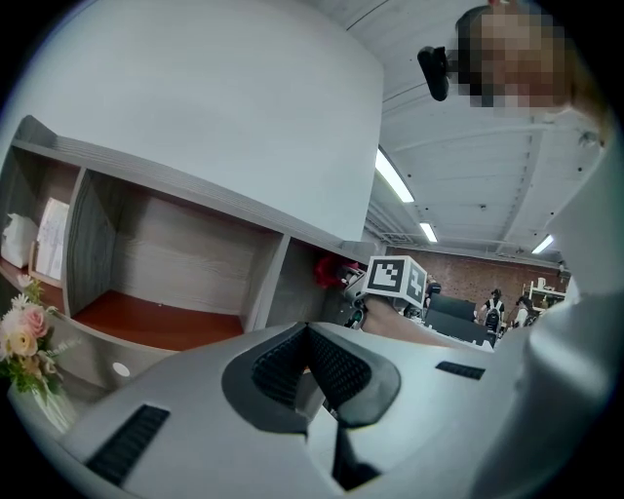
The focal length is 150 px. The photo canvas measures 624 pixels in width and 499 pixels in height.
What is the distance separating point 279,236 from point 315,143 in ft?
1.08

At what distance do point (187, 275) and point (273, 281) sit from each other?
0.19 m

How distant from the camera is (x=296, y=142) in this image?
0.34 metres

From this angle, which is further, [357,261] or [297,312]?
[297,312]

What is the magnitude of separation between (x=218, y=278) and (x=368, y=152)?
676mm

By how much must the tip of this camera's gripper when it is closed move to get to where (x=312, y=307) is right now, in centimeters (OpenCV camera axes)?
(-0.6, 12.7, 32.4)

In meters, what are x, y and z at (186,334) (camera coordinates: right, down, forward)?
(-0.204, 0.140, 0.176)

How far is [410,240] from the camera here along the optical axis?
423.1 centimetres

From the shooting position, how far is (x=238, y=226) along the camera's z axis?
0.29 metres

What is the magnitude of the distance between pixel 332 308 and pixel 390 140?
215.1 centimetres

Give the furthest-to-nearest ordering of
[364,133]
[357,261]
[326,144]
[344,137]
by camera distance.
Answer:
[364,133] > [344,137] > [326,144] > [357,261]

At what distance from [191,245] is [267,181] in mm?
212

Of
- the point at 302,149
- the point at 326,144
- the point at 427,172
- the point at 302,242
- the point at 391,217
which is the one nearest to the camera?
the point at 302,242

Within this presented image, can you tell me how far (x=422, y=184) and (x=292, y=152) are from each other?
9.011 ft

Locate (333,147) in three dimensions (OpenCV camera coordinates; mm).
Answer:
(71, -327, 416)

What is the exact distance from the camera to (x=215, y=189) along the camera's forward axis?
250 mm

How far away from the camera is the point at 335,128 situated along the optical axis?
413mm

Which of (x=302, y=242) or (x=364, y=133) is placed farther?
(x=364, y=133)

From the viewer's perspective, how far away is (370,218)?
155.96 inches

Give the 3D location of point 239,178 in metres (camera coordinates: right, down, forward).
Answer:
(-0.154, -0.150, 0.278)

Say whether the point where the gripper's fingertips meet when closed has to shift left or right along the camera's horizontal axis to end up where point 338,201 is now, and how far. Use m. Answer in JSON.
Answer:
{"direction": "right", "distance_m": 0.077}

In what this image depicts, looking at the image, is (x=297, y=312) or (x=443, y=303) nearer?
(x=297, y=312)

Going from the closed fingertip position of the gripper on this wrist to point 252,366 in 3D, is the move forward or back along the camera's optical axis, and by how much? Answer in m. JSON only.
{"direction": "back", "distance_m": 0.061}

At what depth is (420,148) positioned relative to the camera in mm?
1439

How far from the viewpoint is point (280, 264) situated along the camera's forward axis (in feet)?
0.71

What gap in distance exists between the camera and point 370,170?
1.754ft

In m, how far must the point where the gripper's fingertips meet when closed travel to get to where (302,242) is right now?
0.17
